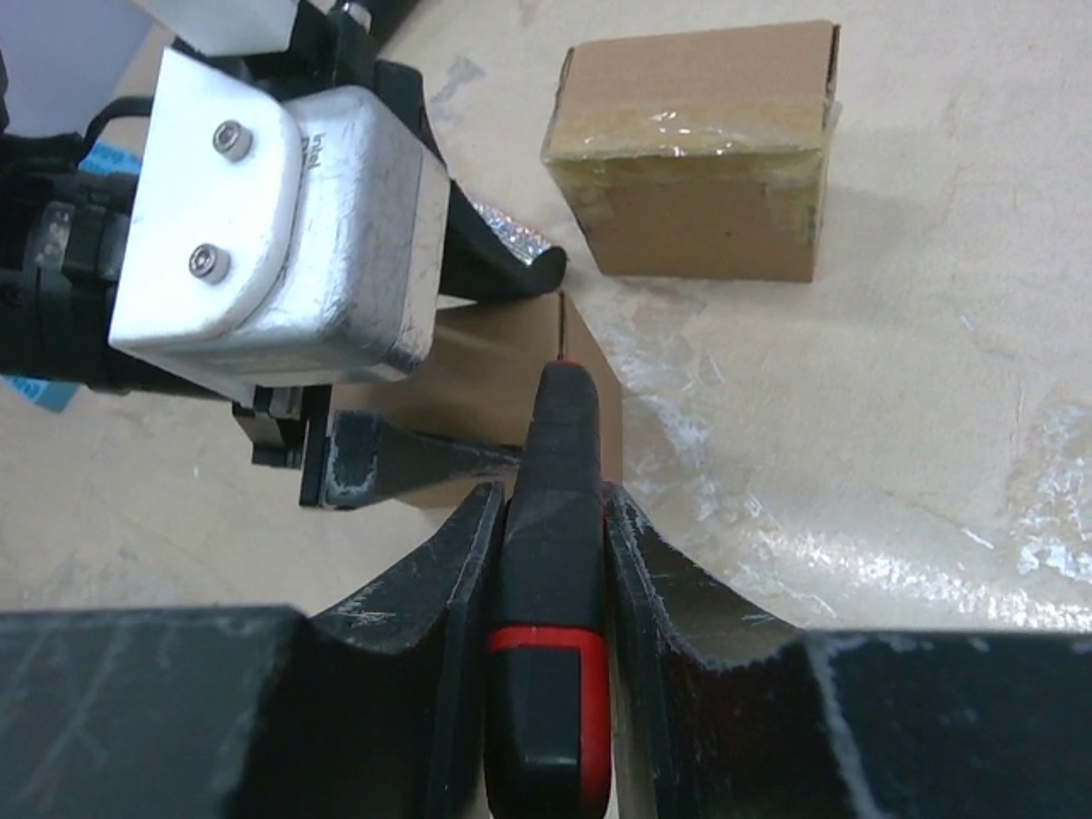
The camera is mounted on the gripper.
(1) With the gripper opened to 0.2 metres, will the small brown express box at (685, 152) fit between the fingers?
Solution: Yes
